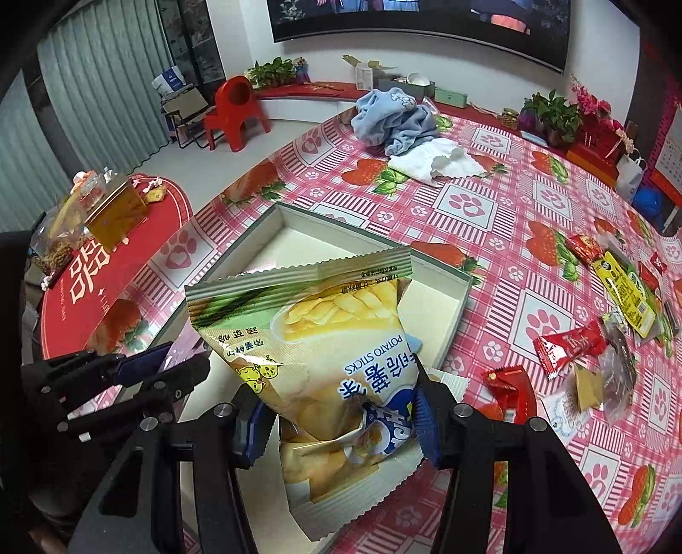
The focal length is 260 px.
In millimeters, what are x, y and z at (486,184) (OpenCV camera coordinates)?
(201, -151, 311)

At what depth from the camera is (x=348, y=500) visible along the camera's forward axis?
7.6 centimetres

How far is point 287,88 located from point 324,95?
0.45 meters

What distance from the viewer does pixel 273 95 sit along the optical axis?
4.800ft

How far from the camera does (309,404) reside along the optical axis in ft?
0.25

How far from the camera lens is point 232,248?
235mm

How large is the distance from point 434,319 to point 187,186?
5.848ft

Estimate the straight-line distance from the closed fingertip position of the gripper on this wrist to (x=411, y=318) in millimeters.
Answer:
104

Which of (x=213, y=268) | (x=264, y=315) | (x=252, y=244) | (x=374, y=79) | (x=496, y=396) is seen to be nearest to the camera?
(x=264, y=315)

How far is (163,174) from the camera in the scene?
5.319ft

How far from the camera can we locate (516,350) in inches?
7.51

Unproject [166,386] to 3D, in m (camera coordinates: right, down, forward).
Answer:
(-0.091, 0.049, 0.106)

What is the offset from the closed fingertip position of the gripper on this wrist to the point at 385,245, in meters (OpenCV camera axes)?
(0.035, -0.077, 0.097)

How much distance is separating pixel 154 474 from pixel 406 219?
0.29 meters

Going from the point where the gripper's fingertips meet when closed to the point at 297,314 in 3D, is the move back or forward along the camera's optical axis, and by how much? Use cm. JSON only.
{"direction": "back", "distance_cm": 3.6}

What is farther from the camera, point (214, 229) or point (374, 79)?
point (374, 79)

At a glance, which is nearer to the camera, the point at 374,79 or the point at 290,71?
the point at 374,79

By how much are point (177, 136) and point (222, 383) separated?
262.9 cm

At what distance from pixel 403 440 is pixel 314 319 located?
0.06 metres

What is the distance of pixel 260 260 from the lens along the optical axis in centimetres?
26.3

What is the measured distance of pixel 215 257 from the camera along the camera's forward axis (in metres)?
0.27

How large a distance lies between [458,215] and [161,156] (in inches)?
111.15

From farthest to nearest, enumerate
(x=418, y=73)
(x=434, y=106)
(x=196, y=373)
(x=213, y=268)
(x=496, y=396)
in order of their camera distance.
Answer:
(x=418, y=73) → (x=434, y=106) → (x=213, y=268) → (x=496, y=396) → (x=196, y=373)

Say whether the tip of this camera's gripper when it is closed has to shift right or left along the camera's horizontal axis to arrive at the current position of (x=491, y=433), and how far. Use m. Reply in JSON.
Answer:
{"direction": "right", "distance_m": 0.042}

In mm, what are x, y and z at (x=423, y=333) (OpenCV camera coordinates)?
(65, 34, 207)

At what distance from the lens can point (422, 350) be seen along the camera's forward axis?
0.20 meters
